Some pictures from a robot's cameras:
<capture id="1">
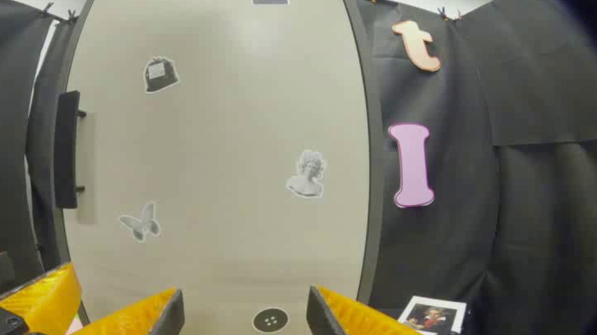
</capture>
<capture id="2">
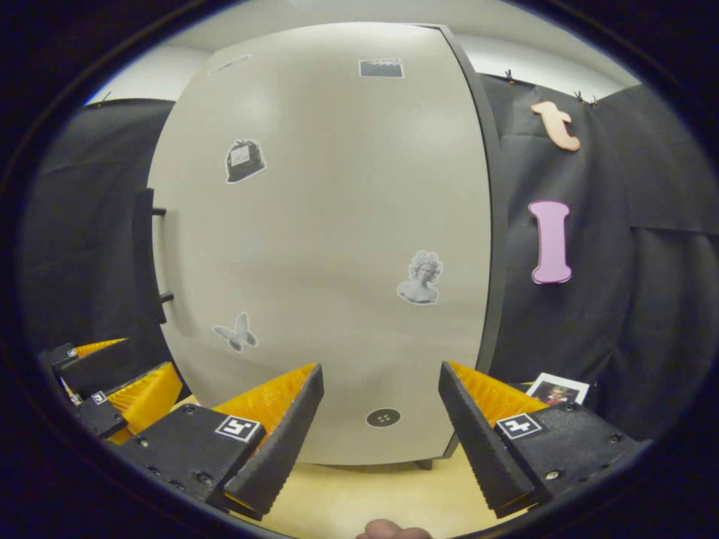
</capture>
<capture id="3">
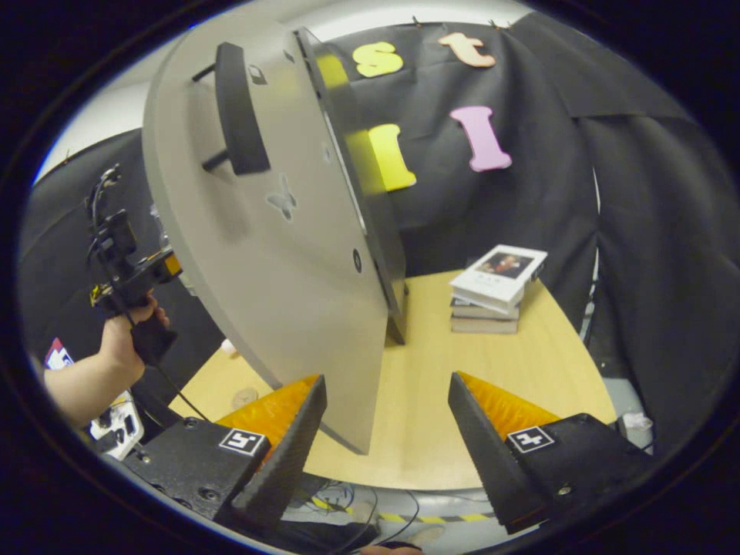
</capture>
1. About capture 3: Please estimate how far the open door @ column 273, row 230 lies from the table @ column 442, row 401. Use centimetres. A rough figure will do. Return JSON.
{"estimate_cm": 41}
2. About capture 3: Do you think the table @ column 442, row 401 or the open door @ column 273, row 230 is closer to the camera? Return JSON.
{"estimate": "open door"}
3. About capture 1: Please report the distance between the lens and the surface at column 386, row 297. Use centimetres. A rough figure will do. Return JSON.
{"estimate_cm": 85}
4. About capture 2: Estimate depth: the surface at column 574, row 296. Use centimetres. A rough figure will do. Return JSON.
{"estimate_cm": 56}
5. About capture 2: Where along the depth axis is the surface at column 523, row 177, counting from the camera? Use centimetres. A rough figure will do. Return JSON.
{"estimate_cm": 57}
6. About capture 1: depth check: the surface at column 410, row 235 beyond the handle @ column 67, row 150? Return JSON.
{"estimate": true}
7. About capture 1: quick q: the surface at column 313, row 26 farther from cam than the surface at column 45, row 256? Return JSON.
{"estimate": false}
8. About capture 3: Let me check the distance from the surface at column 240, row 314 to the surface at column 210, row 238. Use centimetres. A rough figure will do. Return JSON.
{"estimate_cm": 5}
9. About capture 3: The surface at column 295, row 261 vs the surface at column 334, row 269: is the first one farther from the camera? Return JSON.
{"estimate": false}
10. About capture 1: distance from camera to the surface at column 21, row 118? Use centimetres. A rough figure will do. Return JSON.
{"estimate_cm": 46}
